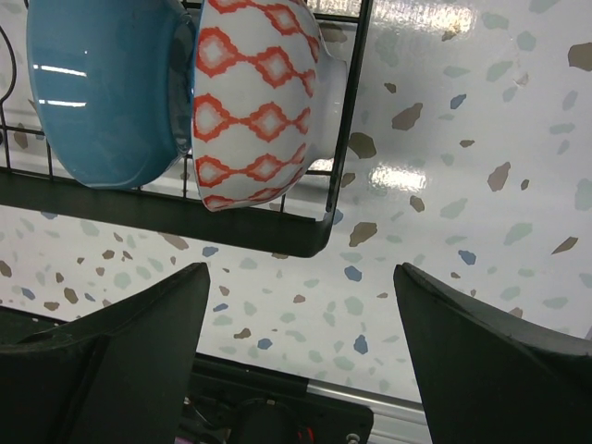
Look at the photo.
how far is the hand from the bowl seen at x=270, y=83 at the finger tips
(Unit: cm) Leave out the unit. 7.4
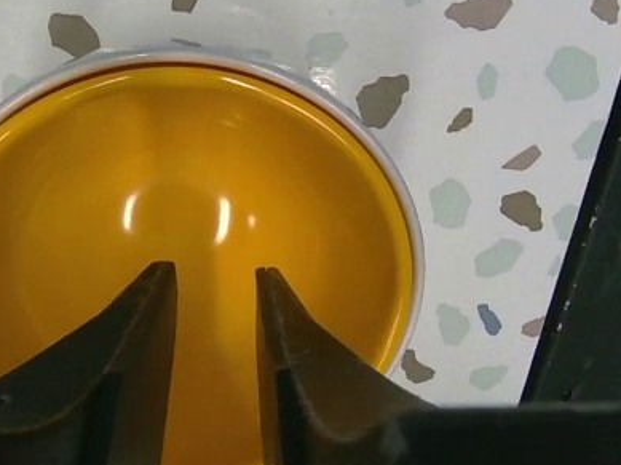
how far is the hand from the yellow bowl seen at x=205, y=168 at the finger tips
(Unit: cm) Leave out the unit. 3.9
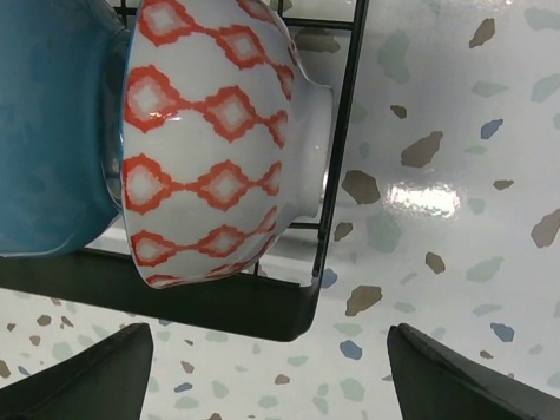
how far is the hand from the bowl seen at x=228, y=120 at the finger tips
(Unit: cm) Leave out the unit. 6.6
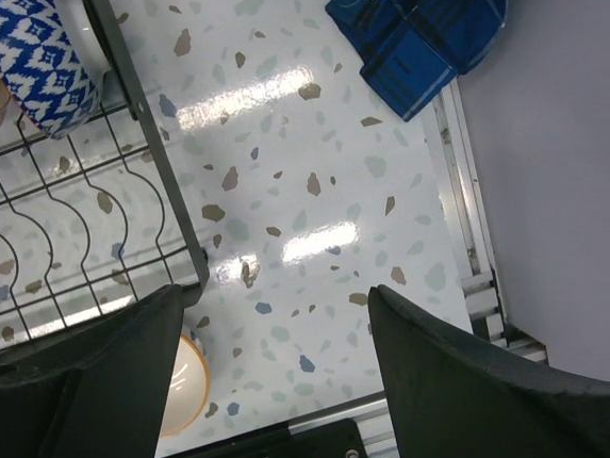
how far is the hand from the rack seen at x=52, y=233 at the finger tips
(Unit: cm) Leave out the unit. 31.1
